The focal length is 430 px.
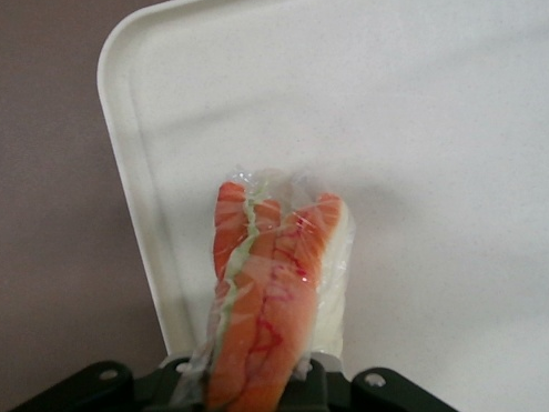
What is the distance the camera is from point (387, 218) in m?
0.208

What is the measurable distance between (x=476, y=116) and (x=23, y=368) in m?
0.287

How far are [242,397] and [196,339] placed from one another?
146mm

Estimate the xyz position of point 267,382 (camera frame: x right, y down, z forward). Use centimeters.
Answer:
(-0.1, 4.1, 10.0)

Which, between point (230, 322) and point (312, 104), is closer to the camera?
point (230, 322)

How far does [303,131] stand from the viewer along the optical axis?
0.680 ft

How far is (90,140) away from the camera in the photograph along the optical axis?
23.0 centimetres

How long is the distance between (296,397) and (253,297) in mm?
29

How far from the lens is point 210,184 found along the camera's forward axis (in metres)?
0.220

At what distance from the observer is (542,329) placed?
204 millimetres

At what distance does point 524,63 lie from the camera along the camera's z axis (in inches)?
7.25

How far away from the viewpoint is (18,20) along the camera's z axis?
0.225m

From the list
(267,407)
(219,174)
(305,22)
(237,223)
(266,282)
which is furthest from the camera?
(219,174)

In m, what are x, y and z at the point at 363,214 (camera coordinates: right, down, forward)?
(0.044, 0.004, 0.210)

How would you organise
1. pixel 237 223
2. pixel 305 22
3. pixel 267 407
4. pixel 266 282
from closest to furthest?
pixel 267 407, pixel 266 282, pixel 237 223, pixel 305 22

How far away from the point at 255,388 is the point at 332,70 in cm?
14.9

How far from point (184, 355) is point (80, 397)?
0.093 ft

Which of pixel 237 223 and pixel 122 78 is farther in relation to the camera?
pixel 122 78

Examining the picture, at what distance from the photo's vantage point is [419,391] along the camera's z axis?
105 mm

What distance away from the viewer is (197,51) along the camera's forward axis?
0.209 metres

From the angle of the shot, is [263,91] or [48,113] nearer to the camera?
[263,91]

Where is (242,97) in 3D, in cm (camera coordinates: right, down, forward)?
(-1.6, -5.3, 20.9)
